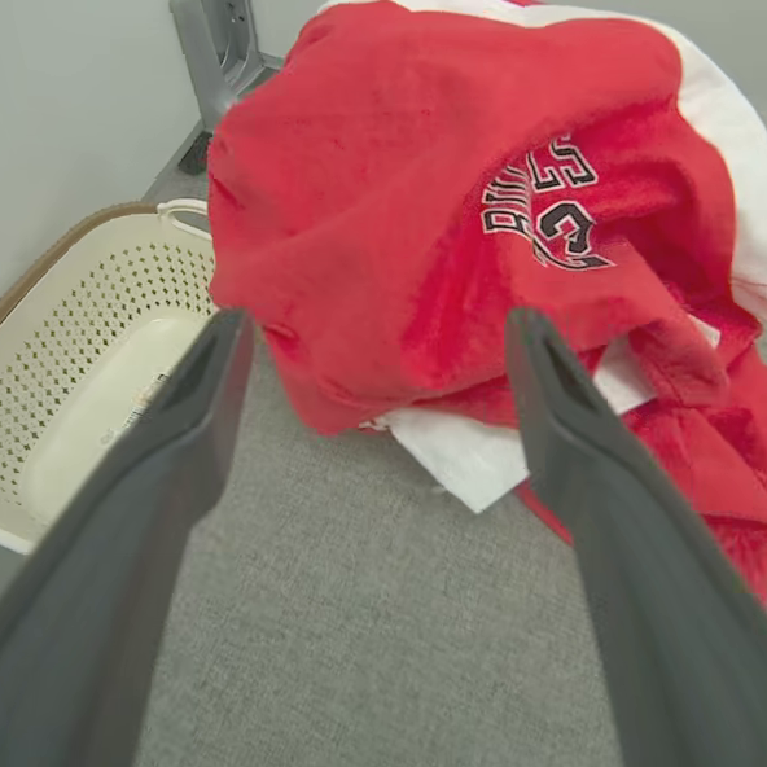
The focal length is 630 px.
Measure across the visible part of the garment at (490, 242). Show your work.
Physical size ≈ 22.6 cm
Opposite edges: (208, 153), (762, 329)
Size in the image = √((762 - 208)² + (329 - 153)²) = 581 px
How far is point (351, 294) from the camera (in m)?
0.188
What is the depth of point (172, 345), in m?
0.653
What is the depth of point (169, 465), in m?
0.075
